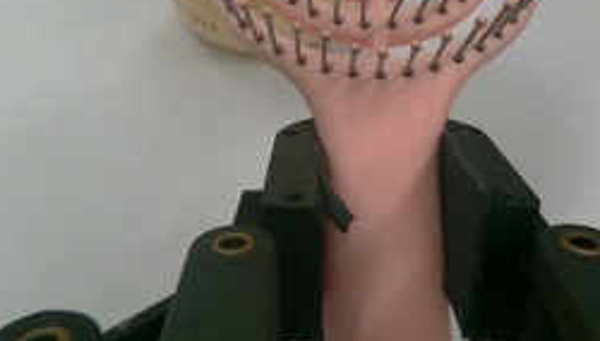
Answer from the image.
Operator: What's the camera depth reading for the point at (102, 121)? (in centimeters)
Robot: About 24.1 cm from the camera.
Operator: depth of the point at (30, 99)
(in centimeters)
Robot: 25.3 cm, roughly.
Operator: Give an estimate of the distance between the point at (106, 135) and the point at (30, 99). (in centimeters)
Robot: About 5.0 cm, straight-line.
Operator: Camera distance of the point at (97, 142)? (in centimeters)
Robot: It's roughly 23.3 cm from the lens.
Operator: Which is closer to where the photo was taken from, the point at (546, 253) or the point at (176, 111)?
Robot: The point at (546, 253) is in front.
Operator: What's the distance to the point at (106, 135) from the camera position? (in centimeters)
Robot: It's about 23.6 cm away.
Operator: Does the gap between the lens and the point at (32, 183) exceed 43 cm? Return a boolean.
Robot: False
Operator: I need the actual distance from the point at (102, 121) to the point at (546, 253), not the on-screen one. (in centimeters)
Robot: roughly 21.4 cm
